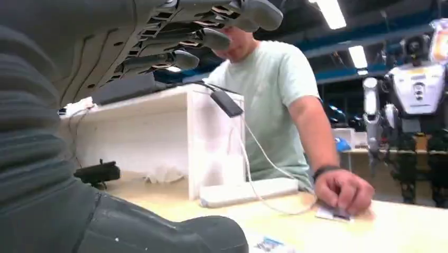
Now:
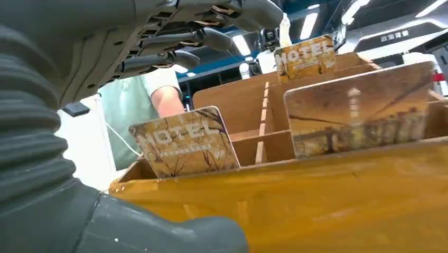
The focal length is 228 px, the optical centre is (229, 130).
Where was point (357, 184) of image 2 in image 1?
out of view
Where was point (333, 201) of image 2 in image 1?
out of view
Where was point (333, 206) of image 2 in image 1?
out of view
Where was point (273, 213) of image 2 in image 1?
out of view
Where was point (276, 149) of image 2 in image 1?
out of view
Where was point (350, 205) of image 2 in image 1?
out of view
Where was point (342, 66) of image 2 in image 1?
out of view
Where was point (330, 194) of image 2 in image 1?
out of view
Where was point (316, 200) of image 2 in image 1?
out of view
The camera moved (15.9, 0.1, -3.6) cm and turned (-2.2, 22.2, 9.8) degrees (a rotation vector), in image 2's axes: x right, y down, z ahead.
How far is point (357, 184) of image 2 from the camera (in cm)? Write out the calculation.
In image 1: out of view, so can't triangulate
Depth by eye ≈ 10.1 cm
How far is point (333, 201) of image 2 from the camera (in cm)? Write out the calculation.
In image 1: out of view, so can't triangulate
Depth by eye ≈ 10.5 cm
